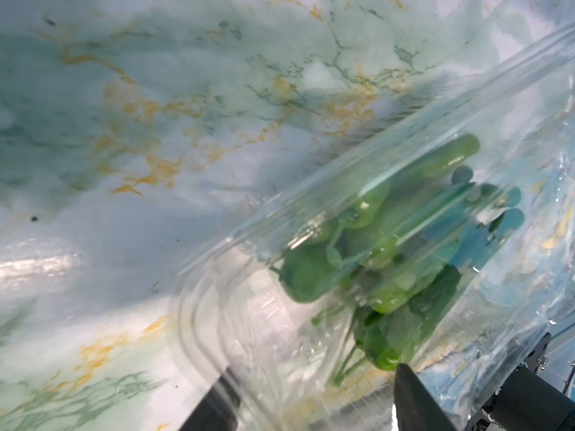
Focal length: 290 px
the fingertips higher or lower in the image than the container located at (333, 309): lower
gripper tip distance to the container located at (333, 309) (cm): 6.1
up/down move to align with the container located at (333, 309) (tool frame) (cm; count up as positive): -2.3
